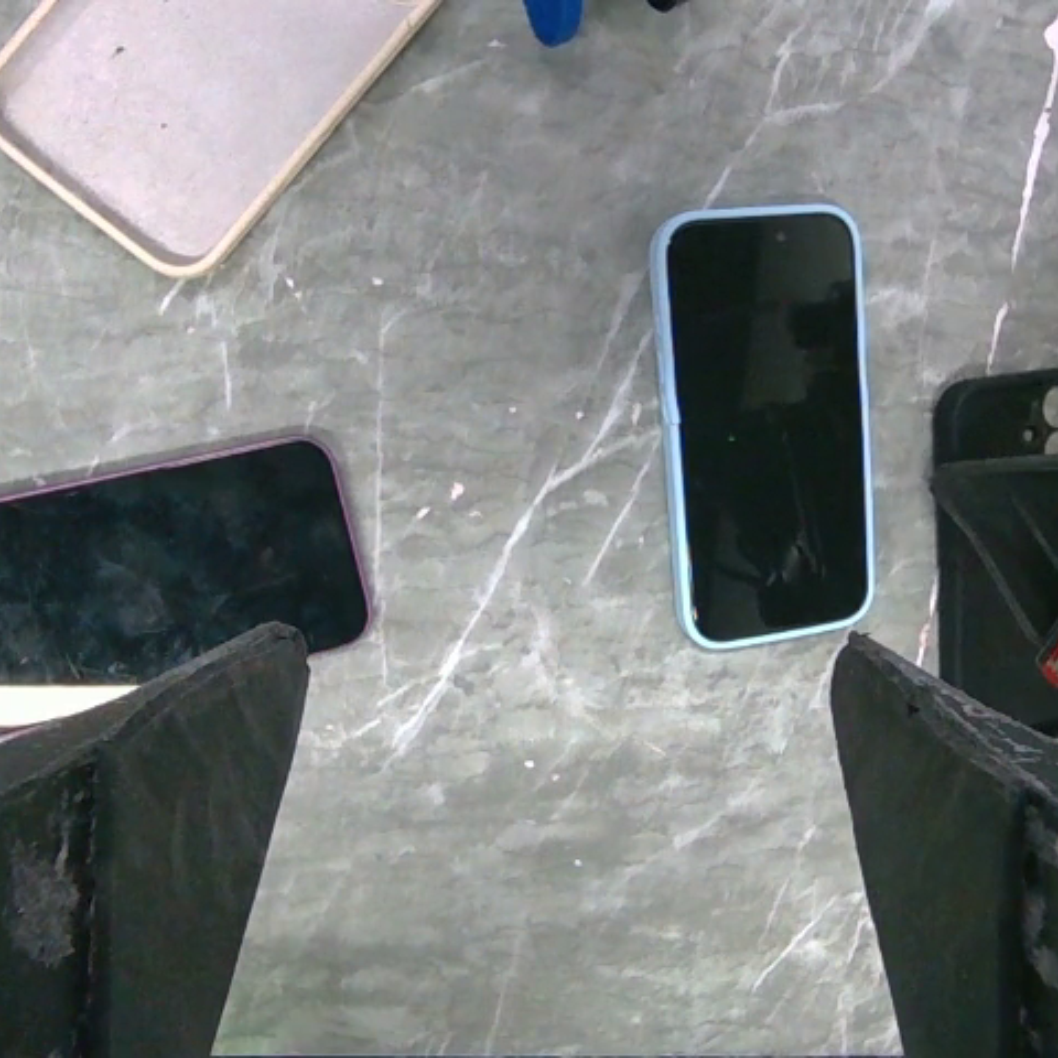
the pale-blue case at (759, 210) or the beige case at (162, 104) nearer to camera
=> beige case
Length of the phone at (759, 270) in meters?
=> 0.152
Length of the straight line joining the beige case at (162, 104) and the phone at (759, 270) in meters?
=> 0.192
